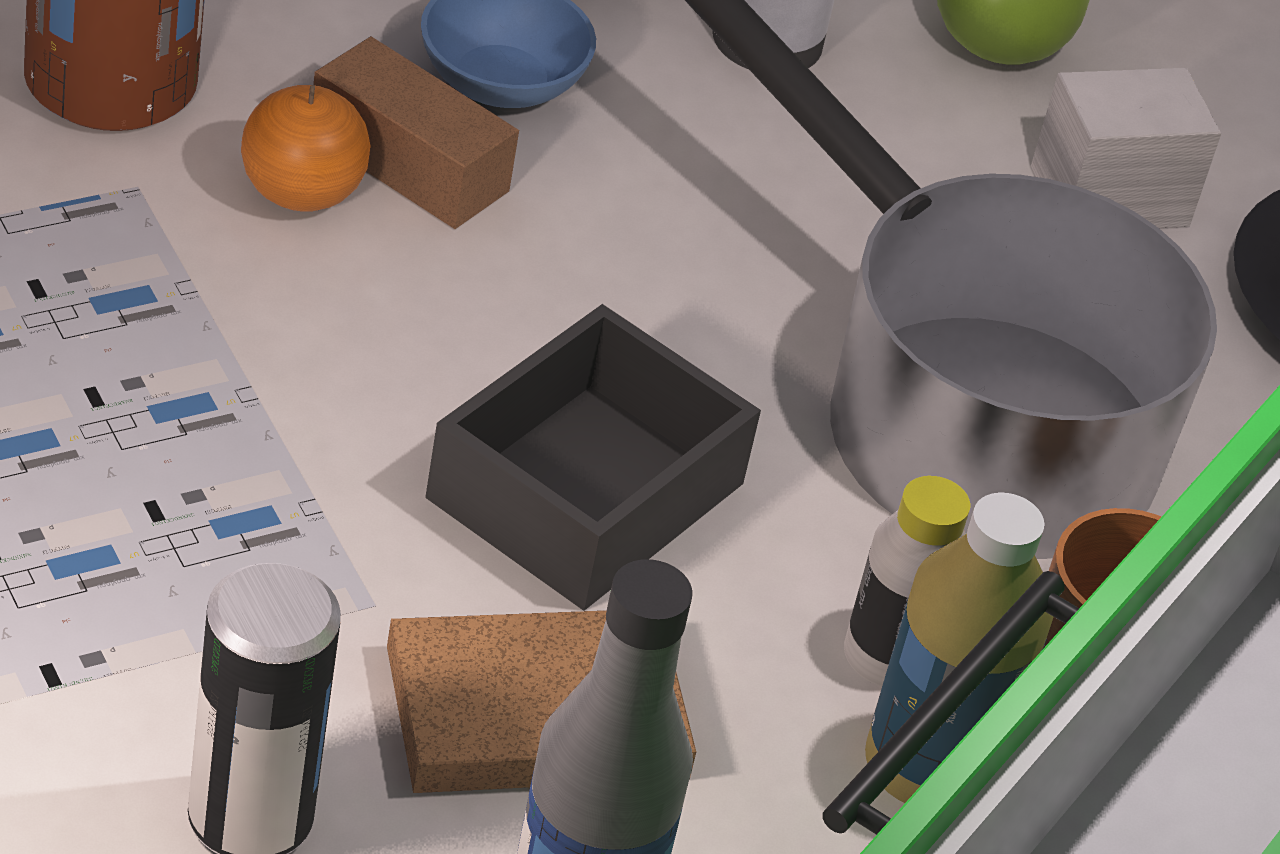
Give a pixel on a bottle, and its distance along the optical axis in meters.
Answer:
(618, 731), 1.360 meters

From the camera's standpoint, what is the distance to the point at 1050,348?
5.916ft

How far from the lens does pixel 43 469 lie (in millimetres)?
1647

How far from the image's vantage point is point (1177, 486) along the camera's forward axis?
1751 mm

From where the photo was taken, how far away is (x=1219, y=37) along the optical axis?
79.41 inches

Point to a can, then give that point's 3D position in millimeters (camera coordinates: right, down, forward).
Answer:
(262,709), at (-150, 112, 1432)

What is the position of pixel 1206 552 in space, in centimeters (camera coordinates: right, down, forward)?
(21.7, 4.8, 138.3)

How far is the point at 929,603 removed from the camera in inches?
59.57

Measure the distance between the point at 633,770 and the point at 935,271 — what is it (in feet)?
1.593

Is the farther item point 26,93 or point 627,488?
point 26,93

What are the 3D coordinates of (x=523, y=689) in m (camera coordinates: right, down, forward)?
(-0.051, 0.114, 1.568)

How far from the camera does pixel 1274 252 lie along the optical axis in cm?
187.1

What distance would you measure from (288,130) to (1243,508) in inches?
22.35

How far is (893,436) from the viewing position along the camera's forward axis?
5.515ft

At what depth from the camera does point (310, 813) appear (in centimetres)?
150.2

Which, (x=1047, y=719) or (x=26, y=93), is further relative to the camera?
(x=26, y=93)

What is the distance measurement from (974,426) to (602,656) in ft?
1.151

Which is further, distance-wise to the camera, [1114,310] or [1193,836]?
[1114,310]

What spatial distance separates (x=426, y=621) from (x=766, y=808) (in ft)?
0.560
